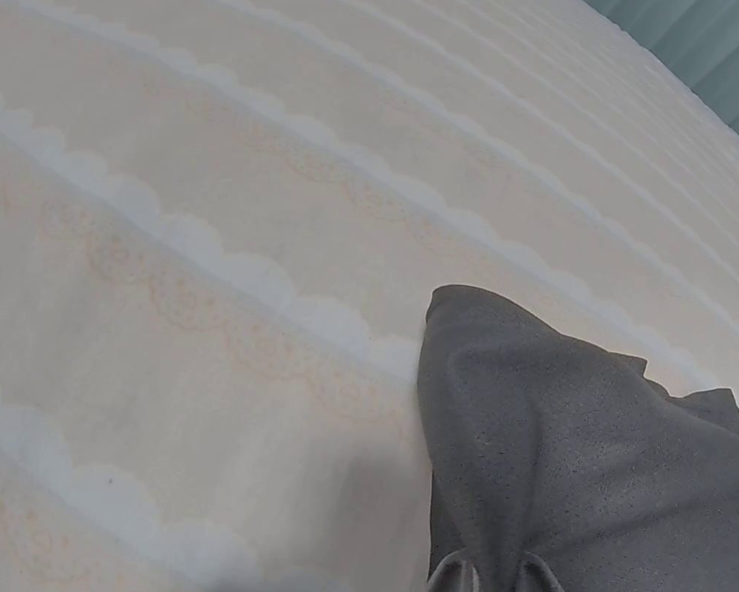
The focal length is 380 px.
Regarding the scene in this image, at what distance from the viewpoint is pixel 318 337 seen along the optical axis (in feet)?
0.408

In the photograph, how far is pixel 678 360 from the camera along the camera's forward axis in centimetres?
16.5

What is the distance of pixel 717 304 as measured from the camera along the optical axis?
212mm

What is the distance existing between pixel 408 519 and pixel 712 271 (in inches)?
12.45

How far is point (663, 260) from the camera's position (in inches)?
8.37

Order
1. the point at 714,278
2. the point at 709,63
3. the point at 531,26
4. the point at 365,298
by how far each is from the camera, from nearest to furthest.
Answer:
the point at 365,298
the point at 714,278
the point at 531,26
the point at 709,63

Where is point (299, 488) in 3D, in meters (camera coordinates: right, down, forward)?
(-0.021, 0.051, 0.099)

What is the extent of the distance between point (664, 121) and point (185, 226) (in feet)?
1.908

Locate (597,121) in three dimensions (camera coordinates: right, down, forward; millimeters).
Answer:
(196, -170, 300)

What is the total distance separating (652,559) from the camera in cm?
9.7

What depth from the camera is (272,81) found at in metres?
0.189

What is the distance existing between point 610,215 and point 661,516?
0.616 ft

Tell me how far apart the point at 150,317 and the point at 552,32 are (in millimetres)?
557

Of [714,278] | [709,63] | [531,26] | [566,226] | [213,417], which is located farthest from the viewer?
[709,63]

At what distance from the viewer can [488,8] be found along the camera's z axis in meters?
0.377

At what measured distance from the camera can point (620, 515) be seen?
10.4cm

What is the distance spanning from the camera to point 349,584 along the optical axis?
8.6 centimetres

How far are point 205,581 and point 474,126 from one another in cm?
24.2

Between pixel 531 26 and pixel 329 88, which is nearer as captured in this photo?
pixel 329 88

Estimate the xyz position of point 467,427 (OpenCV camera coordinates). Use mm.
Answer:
(27, 38, 103)

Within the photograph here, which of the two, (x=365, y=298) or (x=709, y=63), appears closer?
(x=365, y=298)

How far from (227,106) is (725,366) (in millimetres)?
321

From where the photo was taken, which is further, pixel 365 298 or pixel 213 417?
pixel 365 298
